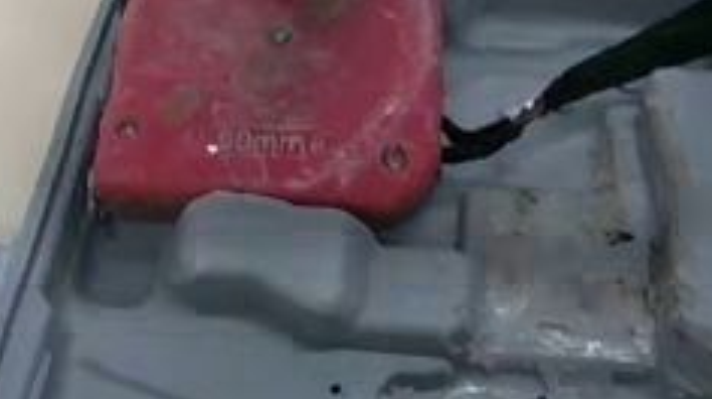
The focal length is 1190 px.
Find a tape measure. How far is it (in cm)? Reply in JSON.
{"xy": [263, 64], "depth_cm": 21.3}
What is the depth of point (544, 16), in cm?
22.8
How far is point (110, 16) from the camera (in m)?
0.240
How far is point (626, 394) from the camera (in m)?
0.179
